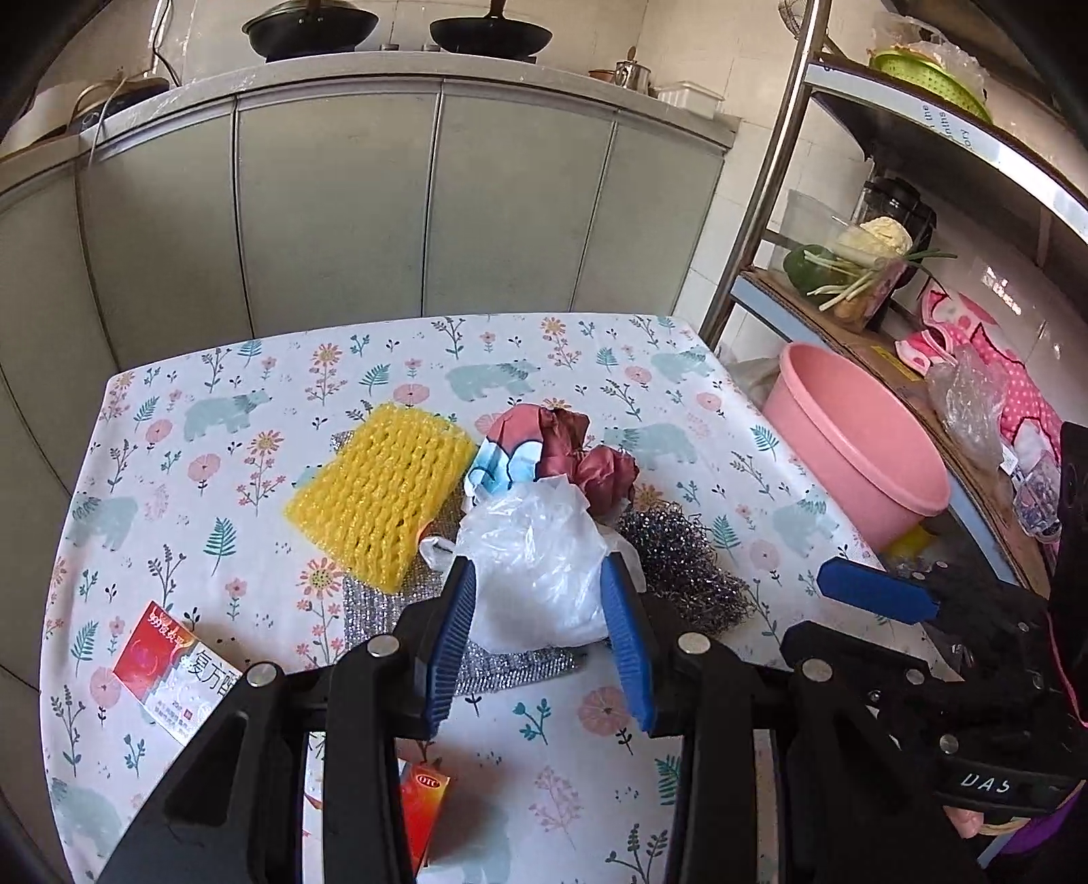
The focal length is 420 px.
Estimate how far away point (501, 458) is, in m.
0.17
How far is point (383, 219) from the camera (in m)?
0.70
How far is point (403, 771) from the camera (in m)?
0.10
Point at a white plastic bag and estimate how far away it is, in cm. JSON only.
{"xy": [534, 545], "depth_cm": 12.8}
